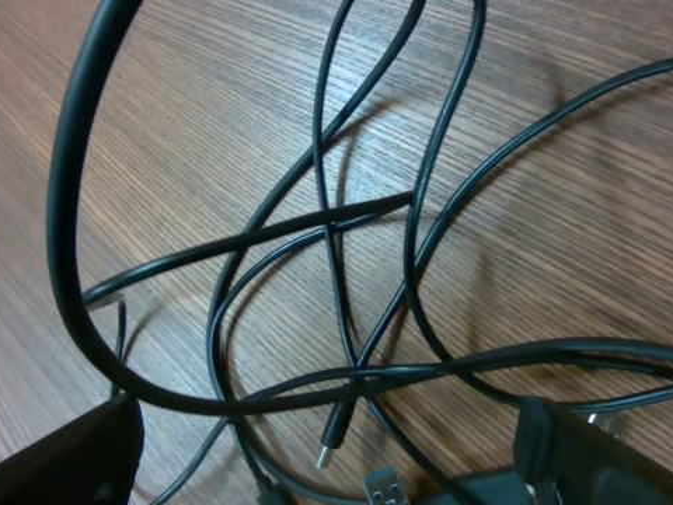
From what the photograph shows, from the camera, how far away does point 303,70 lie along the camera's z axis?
19.3 cm

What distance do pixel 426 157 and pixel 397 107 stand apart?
0.025m

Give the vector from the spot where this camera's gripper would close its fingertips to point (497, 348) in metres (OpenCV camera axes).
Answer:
(0.052, -0.003, 0.053)

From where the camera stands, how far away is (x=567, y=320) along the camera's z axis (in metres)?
0.140

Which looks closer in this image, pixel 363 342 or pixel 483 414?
pixel 483 414

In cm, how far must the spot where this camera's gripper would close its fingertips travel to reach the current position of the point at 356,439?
7.9

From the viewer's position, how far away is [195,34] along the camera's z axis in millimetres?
223

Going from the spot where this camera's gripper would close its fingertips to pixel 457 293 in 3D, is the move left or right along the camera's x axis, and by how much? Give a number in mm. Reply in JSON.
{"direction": "right", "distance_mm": 42}

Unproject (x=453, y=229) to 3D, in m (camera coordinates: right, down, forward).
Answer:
(0.041, -0.008, 0.158)

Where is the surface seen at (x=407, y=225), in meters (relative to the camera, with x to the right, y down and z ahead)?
(0.025, -0.010, 0.163)

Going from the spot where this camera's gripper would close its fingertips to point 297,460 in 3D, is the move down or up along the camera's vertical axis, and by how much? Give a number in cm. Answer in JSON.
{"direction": "down", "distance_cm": 4.6}

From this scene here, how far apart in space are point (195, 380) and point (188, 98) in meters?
0.134

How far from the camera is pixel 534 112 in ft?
0.492

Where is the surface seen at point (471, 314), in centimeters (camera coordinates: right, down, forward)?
(4.5, 2.1, 15.2)

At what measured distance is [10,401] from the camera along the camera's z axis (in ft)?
0.861

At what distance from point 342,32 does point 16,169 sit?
0.229 meters

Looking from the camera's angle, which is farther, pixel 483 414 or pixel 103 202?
pixel 103 202

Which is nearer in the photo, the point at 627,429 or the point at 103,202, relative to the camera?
the point at 627,429

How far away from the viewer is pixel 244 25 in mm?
210

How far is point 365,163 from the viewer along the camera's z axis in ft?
0.576

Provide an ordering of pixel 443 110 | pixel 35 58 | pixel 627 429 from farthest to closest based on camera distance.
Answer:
pixel 35 58 > pixel 443 110 > pixel 627 429

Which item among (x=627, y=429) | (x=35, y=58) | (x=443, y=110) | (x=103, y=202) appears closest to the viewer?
(x=627, y=429)

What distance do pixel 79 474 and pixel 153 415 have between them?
0.152 meters

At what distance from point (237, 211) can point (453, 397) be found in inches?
4.61

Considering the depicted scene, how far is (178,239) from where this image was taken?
21.5 cm

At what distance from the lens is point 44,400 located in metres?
0.249

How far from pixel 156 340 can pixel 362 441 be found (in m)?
0.110
